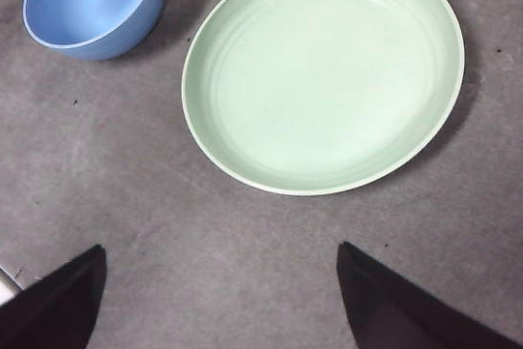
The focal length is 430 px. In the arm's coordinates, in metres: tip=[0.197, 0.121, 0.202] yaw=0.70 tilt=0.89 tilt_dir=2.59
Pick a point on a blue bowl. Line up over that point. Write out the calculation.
Blue bowl: pixel (92, 12)
Where the gripper would land: (324, 322)
Gap right in the image ≈ -0.195 m
Gap up in the image ≈ 0.291 m
Image right, in the arm's axes = (cos(yaw), sin(yaw)) = (cos(0.70), sin(0.70)) = (0.765, 0.644)
Image up, in the arm's axes = (-sin(yaw), cos(yaw)) = (-0.644, 0.765)
Move = gap right * image right + gap up * image up = -0.195 * (0.765, 0.644) + 0.291 * (-0.644, 0.765) = (-0.337, 0.097) m
New position = tip + move = (0.197, 0.121) + (-0.337, 0.097) = (-0.140, 0.218) m
Length of the move = sqrt((-0.337)^2 + 0.097^2) = 0.351 m
Lined up before moving (within 0.02 m)? 0.351 >= 0.02, so no
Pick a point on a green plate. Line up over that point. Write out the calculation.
Green plate: pixel (322, 77)
Where the gripper would land: (324, 322)
Gap right in the image ≈ 0.018 m
Gap up in the image ≈ 0.173 m
Image right, in the arm's axes = (cos(yaw), sin(yaw)) = (cos(0.70), sin(0.70)) = (0.765, 0.644)
Image up, in the arm's axes = (-sin(yaw), cos(yaw)) = (-0.644, 0.765)
Move = gap right * image right + gap up * image up = 0.018 * (0.765, 0.644) + 0.173 * (-0.644, 0.765) = (-0.098, 0.144) m
New position = tip + move = (0.197, 0.121) + (-0.098, 0.144) = (0.099, 0.265) m
Length of the move = sqrt((-0.098)^2 + 0.144^2) = 0.174 m
Lined up before moving (within 0.02 m)? 0.174 >= 0.02, so no
